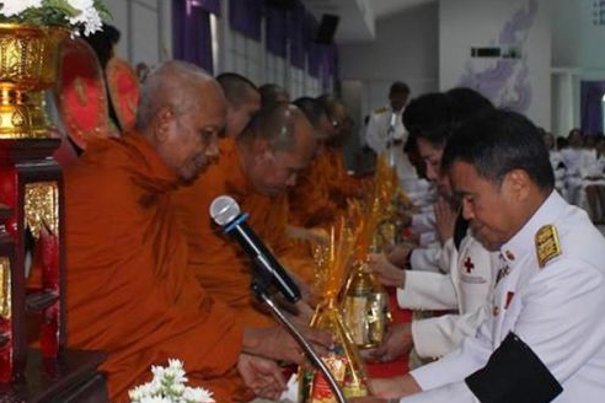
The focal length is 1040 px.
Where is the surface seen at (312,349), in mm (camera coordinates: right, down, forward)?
(18, 263, 1853)

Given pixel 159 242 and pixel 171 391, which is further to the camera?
pixel 159 242

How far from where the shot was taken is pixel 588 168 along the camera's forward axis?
15344 millimetres

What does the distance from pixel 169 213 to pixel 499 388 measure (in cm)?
85

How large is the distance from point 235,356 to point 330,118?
4.35 metres

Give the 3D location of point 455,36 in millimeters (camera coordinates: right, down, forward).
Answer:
(2908, -3144, 19938)

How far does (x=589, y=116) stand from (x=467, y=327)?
64.2ft

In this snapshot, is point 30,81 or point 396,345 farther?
point 396,345

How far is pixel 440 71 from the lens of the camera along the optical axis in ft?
65.7

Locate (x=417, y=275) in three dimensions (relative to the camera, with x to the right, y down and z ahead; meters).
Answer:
(0.37, 0.24, 3.40)

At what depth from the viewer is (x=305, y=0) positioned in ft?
47.5

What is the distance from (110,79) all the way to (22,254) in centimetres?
315

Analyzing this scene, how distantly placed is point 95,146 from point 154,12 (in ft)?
15.2

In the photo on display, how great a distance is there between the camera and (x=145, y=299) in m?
2.04

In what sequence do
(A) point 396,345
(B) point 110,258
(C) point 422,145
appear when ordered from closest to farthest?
(B) point 110,258, (A) point 396,345, (C) point 422,145

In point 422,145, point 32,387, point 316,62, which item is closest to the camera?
point 32,387

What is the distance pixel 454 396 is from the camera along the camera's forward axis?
1.93 meters

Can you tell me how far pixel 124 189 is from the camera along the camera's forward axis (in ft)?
6.94

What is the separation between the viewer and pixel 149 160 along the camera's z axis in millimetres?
2234

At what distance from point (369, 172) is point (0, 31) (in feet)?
24.4

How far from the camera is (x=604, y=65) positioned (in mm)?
21434

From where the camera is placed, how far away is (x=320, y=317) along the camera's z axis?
2.11 metres

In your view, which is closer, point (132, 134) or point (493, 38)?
point (132, 134)
